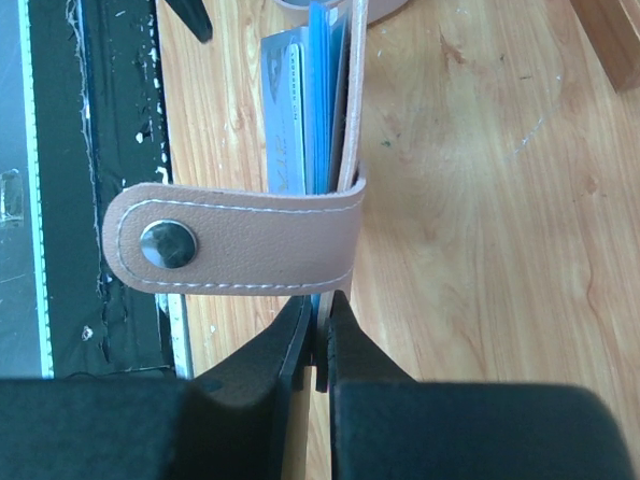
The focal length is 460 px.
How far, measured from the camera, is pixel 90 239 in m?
0.35

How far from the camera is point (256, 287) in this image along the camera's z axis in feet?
0.30

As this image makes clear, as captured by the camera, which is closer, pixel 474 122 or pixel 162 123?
pixel 474 122

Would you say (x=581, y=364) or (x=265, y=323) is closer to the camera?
(x=581, y=364)

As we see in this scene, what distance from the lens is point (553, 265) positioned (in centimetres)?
24.6

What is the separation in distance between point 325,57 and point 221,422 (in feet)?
0.26

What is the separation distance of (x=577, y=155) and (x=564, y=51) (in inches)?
2.39

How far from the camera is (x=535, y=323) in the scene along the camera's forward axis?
0.810 ft

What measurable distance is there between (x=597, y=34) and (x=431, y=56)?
0.293 feet

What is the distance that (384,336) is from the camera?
0.900ft

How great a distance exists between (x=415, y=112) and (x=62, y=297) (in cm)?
29.0

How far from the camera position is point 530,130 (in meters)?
0.26

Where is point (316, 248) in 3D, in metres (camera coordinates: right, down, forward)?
(-0.001, 0.002, 0.093)

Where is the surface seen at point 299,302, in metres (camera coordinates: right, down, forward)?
(-0.006, 0.018, 0.130)

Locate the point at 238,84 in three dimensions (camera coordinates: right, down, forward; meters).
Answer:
(-0.057, -0.108, 0.325)

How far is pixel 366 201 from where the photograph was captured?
0.28 m

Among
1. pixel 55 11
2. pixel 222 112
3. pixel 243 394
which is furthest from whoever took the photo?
pixel 55 11

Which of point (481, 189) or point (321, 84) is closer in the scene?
point (321, 84)

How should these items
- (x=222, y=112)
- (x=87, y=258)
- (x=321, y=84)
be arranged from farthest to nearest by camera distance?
1. (x=87, y=258)
2. (x=222, y=112)
3. (x=321, y=84)

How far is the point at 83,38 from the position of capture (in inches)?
14.64

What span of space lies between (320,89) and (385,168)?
188 mm

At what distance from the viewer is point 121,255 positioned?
86mm

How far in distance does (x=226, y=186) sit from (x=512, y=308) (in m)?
0.20
